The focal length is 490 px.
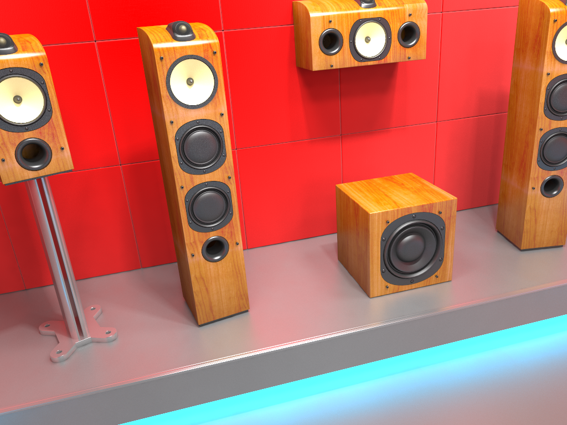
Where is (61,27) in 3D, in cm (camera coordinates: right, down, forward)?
(-84, -70, 185)

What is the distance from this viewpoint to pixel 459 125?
2.45 metres

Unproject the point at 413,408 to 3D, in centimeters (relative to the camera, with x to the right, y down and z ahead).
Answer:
(45, 68, 171)

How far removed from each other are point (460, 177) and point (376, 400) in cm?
132

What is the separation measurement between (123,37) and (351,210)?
1.12 meters

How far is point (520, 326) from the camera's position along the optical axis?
2.08 metres

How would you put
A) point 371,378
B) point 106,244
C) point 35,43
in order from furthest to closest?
point 106,244, point 371,378, point 35,43

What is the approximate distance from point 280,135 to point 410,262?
80 cm

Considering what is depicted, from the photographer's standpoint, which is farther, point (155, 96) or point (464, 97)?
point (464, 97)

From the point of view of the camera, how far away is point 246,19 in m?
2.01

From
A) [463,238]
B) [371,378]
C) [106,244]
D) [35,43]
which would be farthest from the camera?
[463,238]

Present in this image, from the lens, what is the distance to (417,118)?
2.38m

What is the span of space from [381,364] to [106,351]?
1.03 meters

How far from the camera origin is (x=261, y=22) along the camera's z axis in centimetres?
203

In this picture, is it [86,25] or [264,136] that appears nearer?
[86,25]

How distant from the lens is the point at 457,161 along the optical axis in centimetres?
252

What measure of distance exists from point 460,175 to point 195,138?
5.11ft

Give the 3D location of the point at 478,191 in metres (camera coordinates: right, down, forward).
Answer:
(1.04, -0.11, 2.62)

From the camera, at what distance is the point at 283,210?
2.36 metres

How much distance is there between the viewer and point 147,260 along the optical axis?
2.27 meters

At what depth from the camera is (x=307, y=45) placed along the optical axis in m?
1.93

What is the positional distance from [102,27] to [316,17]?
0.82 m

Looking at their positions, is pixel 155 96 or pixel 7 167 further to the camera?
pixel 155 96
